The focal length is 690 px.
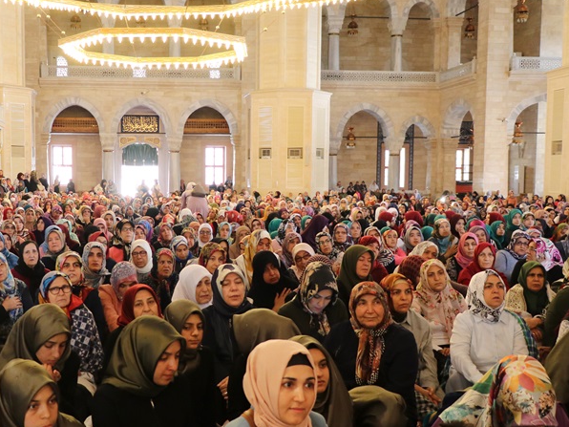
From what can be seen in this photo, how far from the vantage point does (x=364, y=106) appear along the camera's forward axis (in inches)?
904

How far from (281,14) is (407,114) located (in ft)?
22.2

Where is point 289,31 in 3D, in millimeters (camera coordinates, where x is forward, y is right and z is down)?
(18149, 124, -4722)

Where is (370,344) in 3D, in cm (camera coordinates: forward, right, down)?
(337, 41, 63)

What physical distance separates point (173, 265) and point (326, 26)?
2035cm

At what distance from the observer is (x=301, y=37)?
18.2 meters

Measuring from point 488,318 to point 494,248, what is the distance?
7.95 ft

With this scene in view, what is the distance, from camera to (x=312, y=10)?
18049mm

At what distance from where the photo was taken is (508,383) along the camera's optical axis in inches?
93.2

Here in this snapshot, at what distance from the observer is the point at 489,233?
818 cm

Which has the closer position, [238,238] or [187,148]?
[238,238]

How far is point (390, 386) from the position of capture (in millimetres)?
3284

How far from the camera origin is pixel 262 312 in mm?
3466

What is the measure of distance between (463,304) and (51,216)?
660 cm

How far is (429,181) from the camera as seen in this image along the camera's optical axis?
23.5 meters

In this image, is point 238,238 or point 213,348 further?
point 238,238

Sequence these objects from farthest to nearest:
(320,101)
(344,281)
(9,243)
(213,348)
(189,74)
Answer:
(189,74) → (320,101) → (9,243) → (344,281) → (213,348)

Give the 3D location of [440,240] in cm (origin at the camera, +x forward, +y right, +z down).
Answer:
(765, 168, 29)

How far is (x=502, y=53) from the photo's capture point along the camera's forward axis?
776 inches

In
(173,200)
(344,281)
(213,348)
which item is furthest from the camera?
(173,200)

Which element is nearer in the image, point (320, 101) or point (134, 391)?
point (134, 391)

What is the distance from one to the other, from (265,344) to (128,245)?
472 centimetres

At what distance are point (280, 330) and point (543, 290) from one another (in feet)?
8.43
